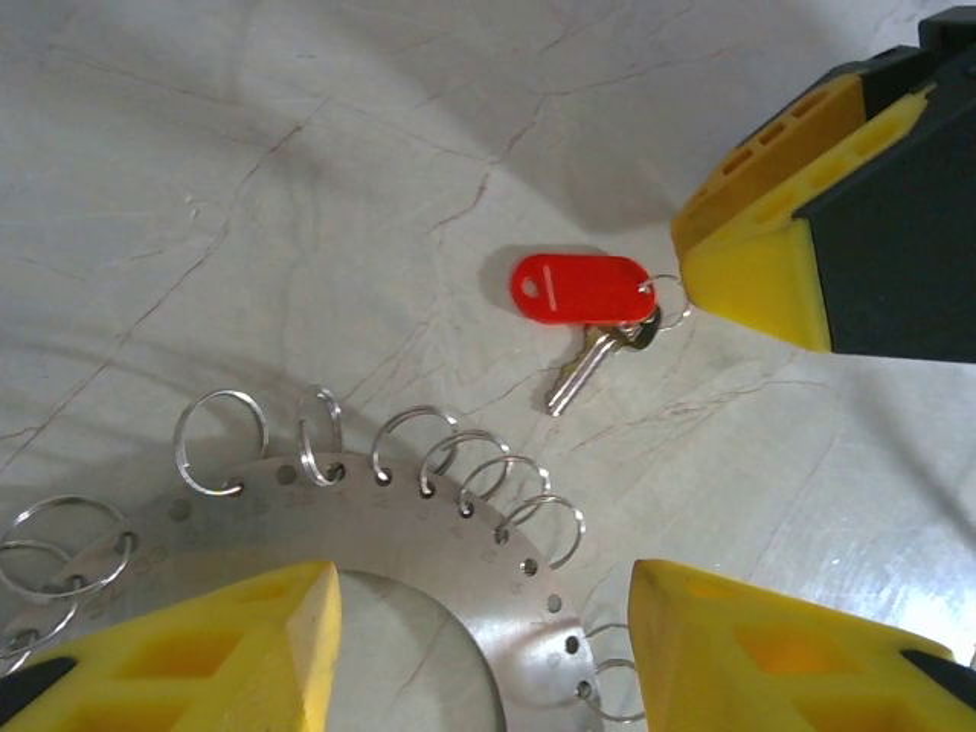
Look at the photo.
Of the two candidates, the disc at <410, 513> and the tag at <581, 285>, the one nearest the TCP is the disc.
